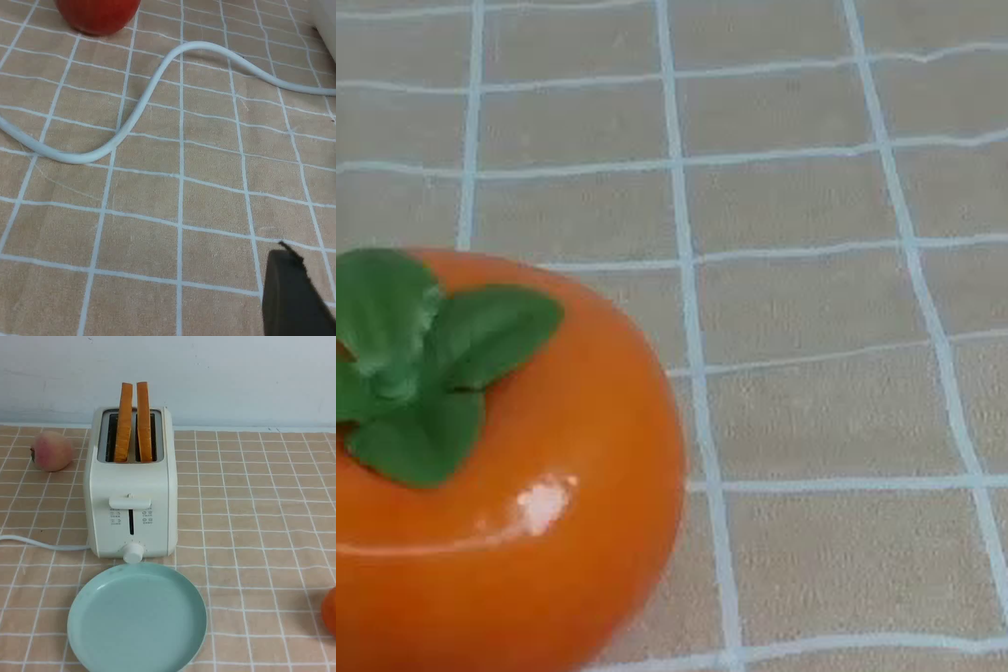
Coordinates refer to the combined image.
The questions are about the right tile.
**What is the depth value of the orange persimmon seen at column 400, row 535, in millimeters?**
250

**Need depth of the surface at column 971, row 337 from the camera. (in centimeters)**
36.4

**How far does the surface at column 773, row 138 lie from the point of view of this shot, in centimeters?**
43.0

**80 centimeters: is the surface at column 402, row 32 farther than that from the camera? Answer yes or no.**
No

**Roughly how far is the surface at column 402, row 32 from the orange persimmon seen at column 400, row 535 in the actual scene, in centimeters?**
25.7

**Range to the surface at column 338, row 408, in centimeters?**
26.2

